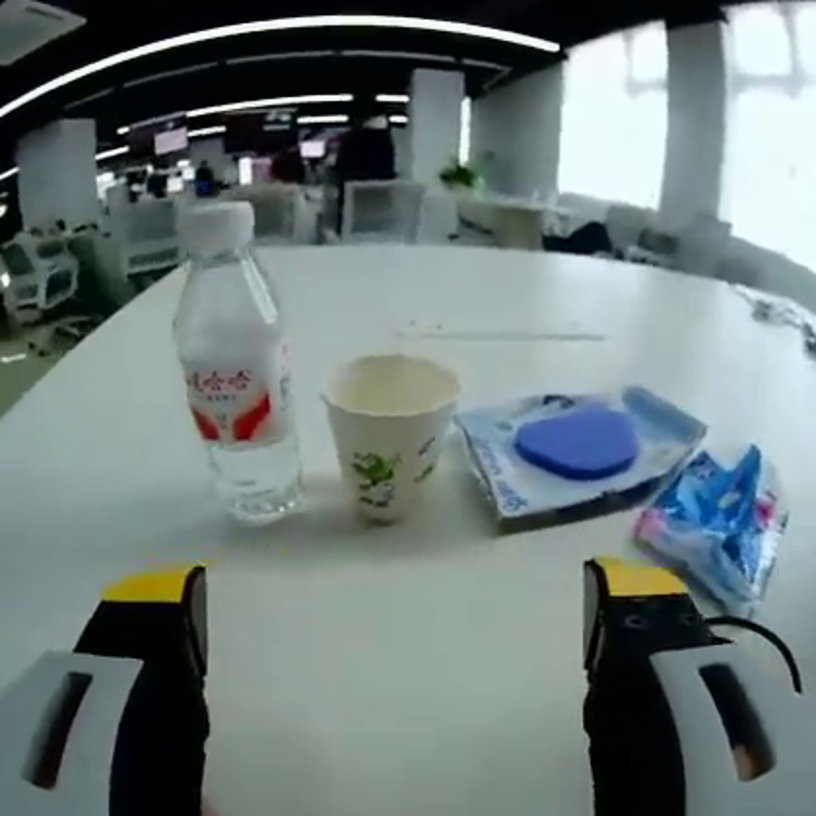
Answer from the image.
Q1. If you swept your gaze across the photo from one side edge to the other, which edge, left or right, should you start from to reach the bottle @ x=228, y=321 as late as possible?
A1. right

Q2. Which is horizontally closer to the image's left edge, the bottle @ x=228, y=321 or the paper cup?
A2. the bottle

